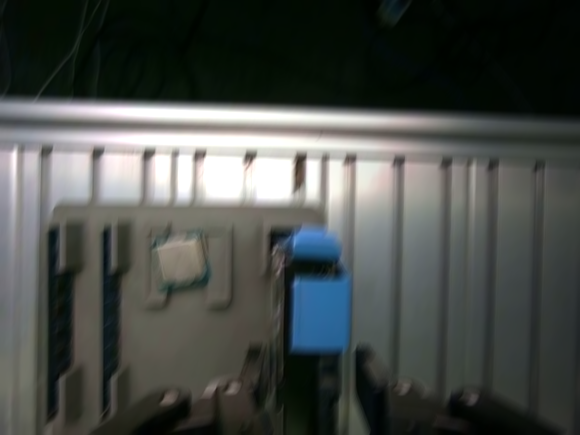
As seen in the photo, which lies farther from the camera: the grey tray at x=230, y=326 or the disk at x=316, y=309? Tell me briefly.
The more distant is the grey tray.
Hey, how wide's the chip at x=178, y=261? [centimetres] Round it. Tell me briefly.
4 cm
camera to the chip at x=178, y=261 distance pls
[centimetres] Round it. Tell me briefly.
26 cm.
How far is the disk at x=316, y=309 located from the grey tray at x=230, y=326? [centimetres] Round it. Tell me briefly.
Straight line: 17 cm.
